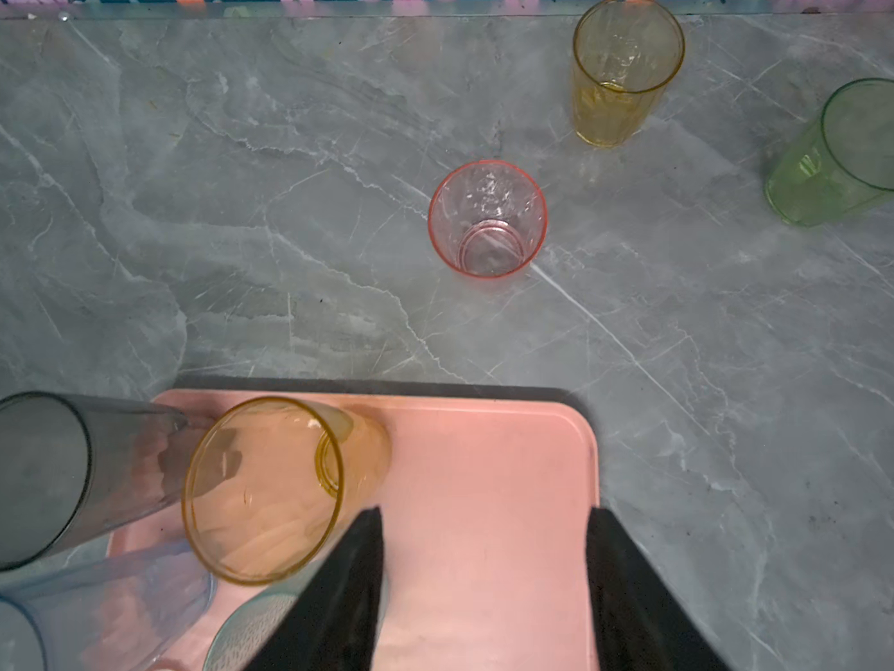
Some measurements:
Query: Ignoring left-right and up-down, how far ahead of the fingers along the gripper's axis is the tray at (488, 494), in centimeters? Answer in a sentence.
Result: In the pointing direction, the distance still to close between the jaws and the tray at (488, 494) is 17.2 centimeters.
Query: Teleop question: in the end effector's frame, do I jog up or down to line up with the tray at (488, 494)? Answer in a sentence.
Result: To aim directly at the tray at (488, 494), the end effector must shift, in its own frame, down.
